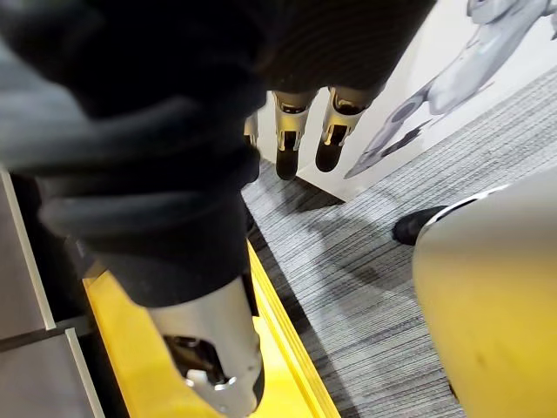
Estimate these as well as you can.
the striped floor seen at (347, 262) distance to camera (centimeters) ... 56
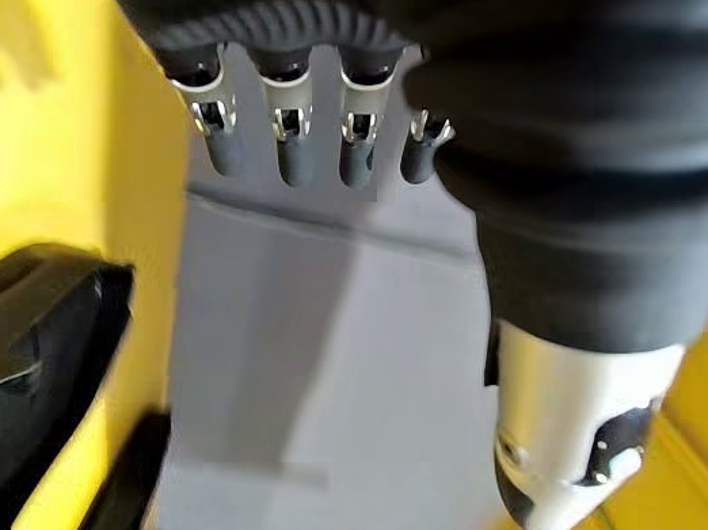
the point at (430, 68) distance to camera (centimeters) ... 6
